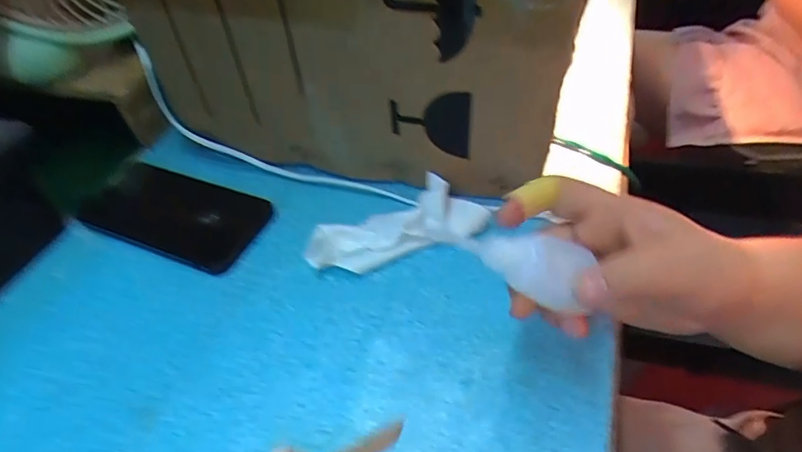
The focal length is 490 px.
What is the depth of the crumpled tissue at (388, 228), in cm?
35.3
